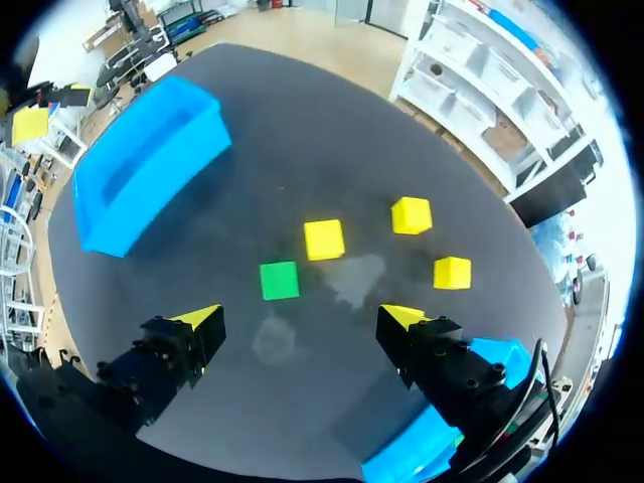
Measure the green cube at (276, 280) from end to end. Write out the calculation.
Physical size ≈ 3.0 cm
Endpoints: (260, 283), (296, 278)
Size in the image = √((296 − 260)² + (283 − 278)²) = 36 px
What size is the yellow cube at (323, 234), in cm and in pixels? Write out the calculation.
Physical size ≈ 3.3 cm
Endpoints: (322, 220), (326, 258)
Size in the image = √((326 − 322)² + (258 − 220)²) = 38 px
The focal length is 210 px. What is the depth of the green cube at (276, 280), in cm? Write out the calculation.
Distance from the camera = focal length × physical size ÷ size in the image = 210 × 3.0 ÷ 36 = 17.5 cm
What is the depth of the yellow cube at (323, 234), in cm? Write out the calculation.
Distance from the camera = focal length × physical size ÷ size in the image = 210 × 3.3 ÷ 38 = 18.2 cm
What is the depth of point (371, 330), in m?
0.183
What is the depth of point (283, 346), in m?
0.179
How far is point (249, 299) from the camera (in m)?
0.191
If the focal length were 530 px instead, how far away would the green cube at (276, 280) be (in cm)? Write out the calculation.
Distance from the camera = focal length × physical size ÷ size in the image = 530 × 3.0 ÷ 36 = 44.2 cm
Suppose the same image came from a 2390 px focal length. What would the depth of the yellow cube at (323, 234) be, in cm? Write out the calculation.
Distance from the camera = focal length × physical size ÷ size in the image = 2390 × 3.3 ÷ 38 = 207.6 cm
